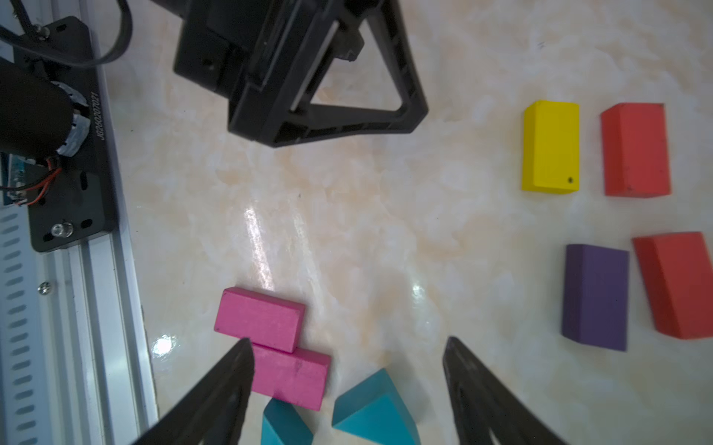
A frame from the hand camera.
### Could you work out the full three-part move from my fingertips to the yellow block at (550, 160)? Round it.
14 centimetres right, then 4 centimetres up, then 12 centimetres forward

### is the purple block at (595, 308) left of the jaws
No

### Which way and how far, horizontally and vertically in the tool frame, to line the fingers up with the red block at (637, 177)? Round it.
20 centimetres right, then 3 centimetres up

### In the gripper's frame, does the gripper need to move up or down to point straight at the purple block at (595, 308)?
Down

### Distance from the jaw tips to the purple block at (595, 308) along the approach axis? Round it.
6 centimetres

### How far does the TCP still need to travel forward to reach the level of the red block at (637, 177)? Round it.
11 centimetres

